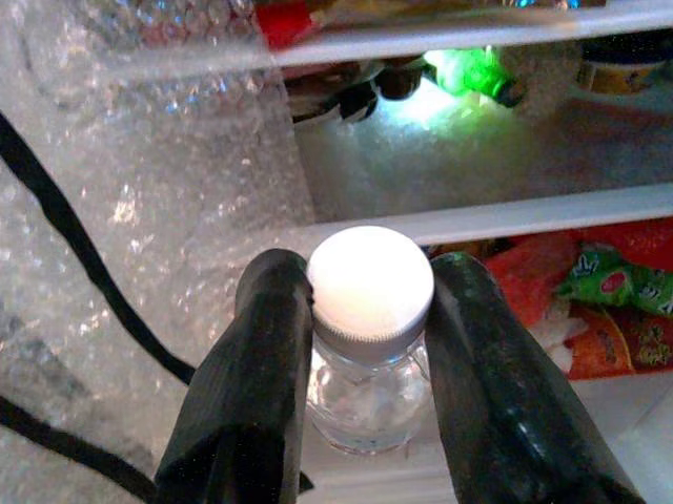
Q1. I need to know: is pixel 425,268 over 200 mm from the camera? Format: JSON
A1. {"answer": false}

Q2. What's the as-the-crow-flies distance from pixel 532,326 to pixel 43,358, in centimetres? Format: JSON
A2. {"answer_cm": 43.2}

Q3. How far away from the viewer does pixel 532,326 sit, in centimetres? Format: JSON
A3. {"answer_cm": 45.2}

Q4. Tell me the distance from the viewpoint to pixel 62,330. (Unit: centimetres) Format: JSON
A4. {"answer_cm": 17.6}

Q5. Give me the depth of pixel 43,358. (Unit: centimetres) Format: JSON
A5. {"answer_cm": 17.3}

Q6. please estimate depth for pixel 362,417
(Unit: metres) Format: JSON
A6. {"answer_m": 0.117}

